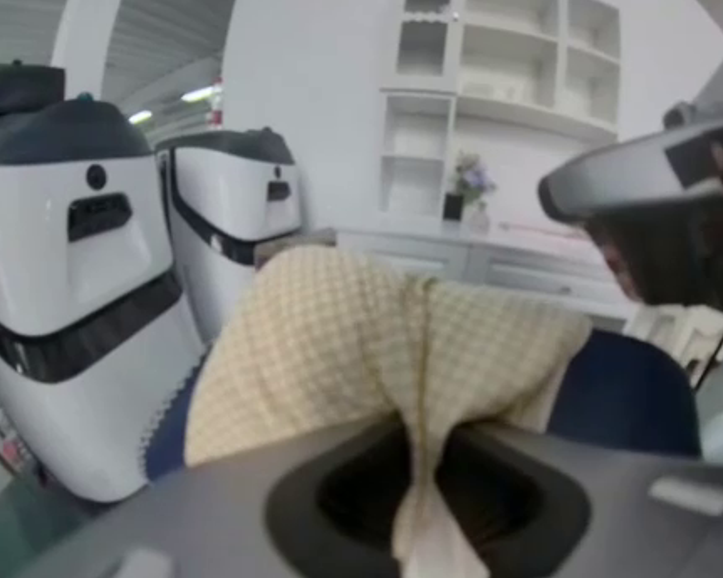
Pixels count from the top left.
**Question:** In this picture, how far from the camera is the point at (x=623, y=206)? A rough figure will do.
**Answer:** 0.06 m

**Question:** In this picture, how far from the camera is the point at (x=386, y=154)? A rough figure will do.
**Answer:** 0.93 m

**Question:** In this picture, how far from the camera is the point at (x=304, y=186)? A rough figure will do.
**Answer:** 1.32 m

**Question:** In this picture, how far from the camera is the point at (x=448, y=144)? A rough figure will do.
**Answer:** 0.86 m

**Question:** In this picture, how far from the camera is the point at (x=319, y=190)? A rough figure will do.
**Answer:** 1.30 m

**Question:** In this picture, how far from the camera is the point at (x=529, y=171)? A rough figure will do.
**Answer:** 0.94 m

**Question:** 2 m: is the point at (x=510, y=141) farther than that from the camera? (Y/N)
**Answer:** N

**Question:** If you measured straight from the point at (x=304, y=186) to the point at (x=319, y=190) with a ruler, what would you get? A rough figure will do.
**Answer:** 0.09 m

